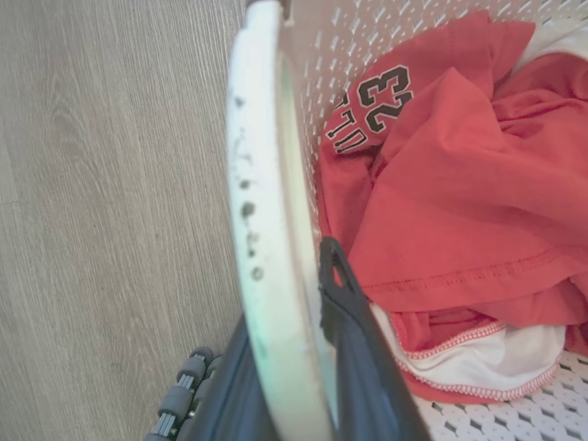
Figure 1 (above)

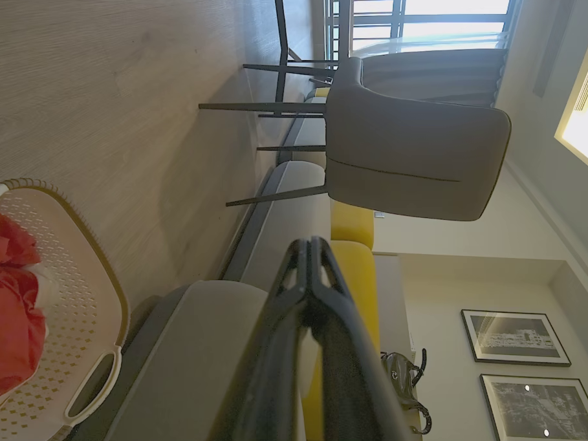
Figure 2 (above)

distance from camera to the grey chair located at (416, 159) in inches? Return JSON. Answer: {"estimate_in": 36.9}
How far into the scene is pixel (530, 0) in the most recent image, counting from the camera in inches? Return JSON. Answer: {"estimate_in": 108.5}
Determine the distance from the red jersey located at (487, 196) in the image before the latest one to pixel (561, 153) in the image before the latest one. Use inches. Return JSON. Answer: {"estimate_in": 2.1}
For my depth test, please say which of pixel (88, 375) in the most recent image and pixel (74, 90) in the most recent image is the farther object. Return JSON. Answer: {"estimate": "pixel (74, 90) in the most recent image"}
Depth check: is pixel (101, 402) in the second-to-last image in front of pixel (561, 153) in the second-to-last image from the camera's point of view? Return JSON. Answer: {"estimate": false}
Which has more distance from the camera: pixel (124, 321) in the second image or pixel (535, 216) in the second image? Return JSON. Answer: {"estimate": "pixel (535, 216) in the second image"}
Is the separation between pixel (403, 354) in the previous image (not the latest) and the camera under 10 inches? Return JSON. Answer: {"estimate": true}
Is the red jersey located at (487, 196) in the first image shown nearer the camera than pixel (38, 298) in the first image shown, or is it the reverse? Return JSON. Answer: {"estimate": "red jersey located at (487, 196) in the first image shown"}
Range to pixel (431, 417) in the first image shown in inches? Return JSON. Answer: {"estimate_in": 6.2}
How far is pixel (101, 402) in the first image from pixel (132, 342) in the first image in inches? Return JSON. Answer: {"estimate_in": 3.5}
